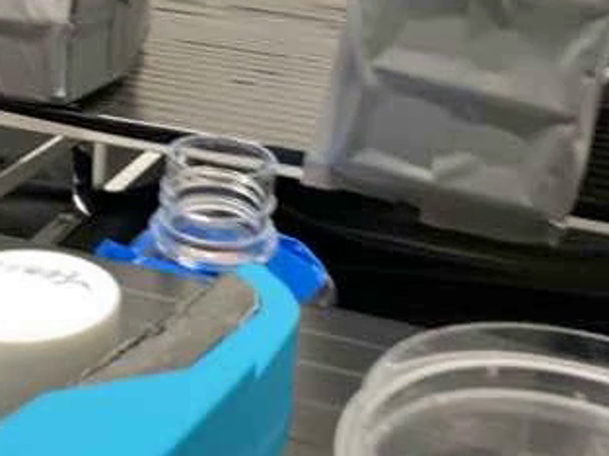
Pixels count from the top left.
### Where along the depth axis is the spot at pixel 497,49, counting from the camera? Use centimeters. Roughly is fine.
Along the camera's viewing axis, the spot at pixel 497,49 is 30 centimeters out.

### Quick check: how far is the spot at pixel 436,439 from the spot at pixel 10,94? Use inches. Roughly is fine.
Measured in 3D, the distance from the spot at pixel 436,439 to the spot at pixel 10,94 is 10 inches.

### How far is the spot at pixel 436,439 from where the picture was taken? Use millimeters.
In this image, the depth of the spot at pixel 436,439 is roughly 186 millimeters.

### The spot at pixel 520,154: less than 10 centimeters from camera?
Nope.

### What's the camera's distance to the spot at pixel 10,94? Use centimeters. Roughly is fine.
The distance between the lens and the spot at pixel 10,94 is 36 centimeters.

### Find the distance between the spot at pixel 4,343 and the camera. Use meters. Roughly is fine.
Along the camera's viewing axis, the spot at pixel 4,343 is 0.15 meters out.

